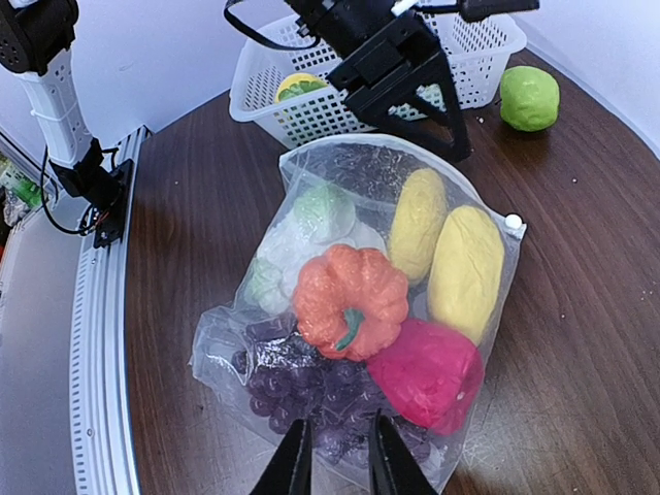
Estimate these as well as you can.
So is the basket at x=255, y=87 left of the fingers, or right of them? Left.
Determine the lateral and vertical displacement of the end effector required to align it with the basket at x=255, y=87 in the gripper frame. 0.109 m to the left / 0.109 m up.
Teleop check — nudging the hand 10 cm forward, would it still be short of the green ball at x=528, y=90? Yes.
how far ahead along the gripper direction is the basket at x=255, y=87 Approximately 0.411 m.
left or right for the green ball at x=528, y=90 Right.
